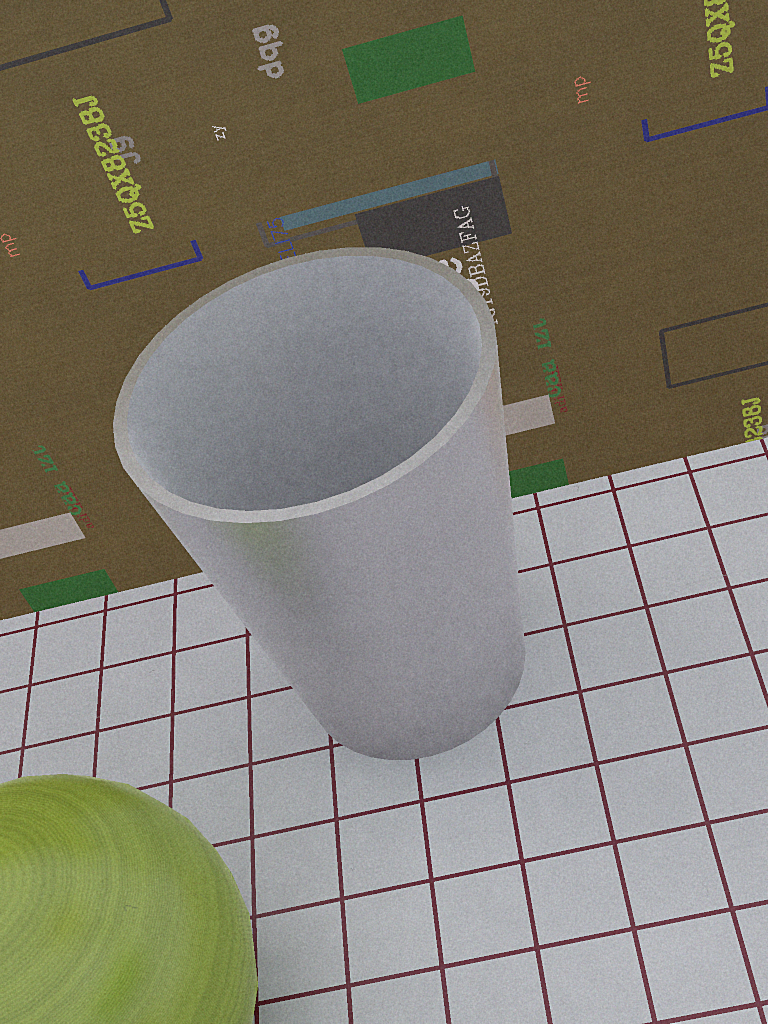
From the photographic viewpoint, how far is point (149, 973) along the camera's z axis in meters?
0.250

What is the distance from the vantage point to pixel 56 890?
0.252 m

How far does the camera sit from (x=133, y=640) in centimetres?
38.7

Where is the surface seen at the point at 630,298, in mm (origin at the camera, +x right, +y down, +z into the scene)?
(133, -115, 769)

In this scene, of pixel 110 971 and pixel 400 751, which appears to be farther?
pixel 400 751

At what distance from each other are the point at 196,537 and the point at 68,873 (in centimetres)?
6.7

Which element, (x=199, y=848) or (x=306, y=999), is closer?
(x=199, y=848)

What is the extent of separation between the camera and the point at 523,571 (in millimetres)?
370

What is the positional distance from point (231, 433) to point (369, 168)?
0.401 meters

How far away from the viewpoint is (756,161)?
2.341 ft

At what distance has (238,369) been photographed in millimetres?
323

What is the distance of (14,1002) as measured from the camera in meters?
0.242

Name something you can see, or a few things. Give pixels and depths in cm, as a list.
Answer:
- cup (322, 420): 33.9 cm

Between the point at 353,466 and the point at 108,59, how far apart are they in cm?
37.4

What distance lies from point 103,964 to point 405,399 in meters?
0.146

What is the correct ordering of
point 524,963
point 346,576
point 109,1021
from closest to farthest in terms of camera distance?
point 109,1021 < point 346,576 < point 524,963

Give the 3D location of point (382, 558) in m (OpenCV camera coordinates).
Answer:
(0.000, 0.009, 0.274)

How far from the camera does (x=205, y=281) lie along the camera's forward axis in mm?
737
